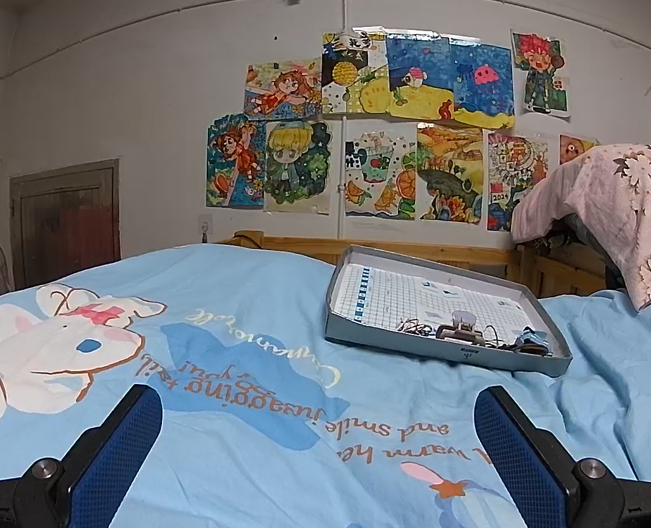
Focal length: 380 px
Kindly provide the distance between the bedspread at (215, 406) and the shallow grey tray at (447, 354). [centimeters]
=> approx. 28.9 centimeters
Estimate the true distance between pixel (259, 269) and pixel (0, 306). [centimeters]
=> approx. 36.8 centimeters
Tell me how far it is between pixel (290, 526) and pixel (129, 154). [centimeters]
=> approx. 166.4 centimeters
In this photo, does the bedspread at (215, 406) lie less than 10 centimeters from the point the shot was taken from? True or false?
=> false
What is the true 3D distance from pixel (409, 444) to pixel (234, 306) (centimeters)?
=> approx. 26.4 centimeters
